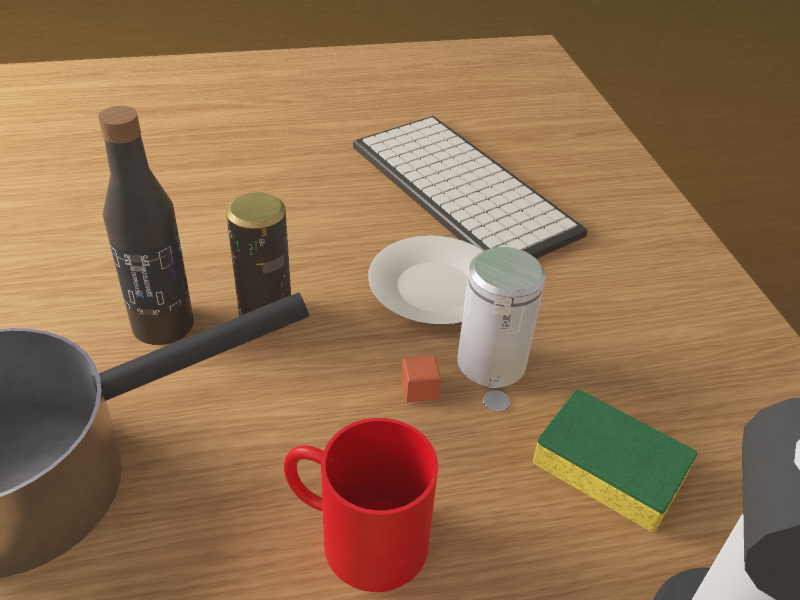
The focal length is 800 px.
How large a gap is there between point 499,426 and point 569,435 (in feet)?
0.231

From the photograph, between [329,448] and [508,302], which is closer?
[329,448]

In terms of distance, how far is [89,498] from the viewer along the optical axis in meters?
0.602

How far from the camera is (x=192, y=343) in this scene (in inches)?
24.60

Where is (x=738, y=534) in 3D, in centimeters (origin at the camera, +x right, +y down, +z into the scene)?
(20.0, 13.8, 47.2)

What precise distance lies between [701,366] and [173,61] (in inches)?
34.58

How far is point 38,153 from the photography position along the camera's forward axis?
1008mm

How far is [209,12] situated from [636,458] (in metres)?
2.682

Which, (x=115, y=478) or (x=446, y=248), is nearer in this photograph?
(x=115, y=478)

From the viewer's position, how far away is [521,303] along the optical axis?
67.3 cm

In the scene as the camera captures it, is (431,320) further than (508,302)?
Yes

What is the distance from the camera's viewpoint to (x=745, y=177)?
2231mm

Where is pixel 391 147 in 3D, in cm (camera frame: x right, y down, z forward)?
(-1.1, -19.5, 102.4)

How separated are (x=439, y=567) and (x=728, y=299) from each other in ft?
1.490

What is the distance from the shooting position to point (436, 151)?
102.0 centimetres

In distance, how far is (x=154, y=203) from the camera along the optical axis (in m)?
0.679

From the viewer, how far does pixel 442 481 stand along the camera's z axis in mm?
668
